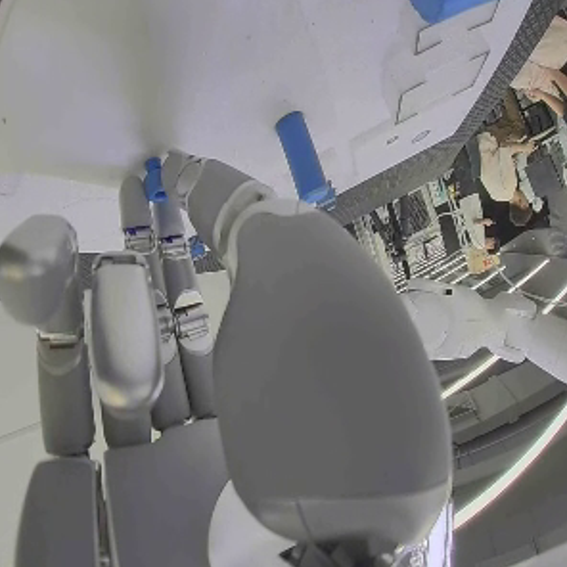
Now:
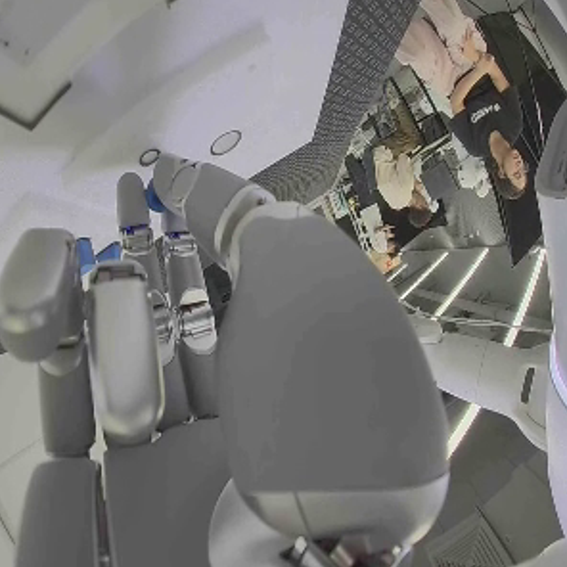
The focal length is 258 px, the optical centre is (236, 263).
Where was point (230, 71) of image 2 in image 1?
[447, 82]
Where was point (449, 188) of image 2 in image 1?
[553, 187]
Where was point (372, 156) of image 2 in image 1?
[477, 142]
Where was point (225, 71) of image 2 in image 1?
[445, 82]
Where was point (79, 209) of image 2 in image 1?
[339, 149]
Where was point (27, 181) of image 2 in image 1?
[338, 120]
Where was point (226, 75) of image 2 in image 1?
[445, 83]
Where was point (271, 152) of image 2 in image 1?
[436, 132]
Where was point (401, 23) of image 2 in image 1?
[528, 52]
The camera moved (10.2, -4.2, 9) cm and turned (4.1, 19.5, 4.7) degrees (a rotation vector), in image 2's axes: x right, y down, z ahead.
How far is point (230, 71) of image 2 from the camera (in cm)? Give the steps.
In image 1: (447, 82)
Lens distortion: too large to triangulate
Depth by eye ≈ 11.0 cm
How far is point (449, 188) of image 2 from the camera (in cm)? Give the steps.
In image 1: (553, 187)
Lens distortion: too large to triangulate
Depth by eye ≈ 178.8 cm
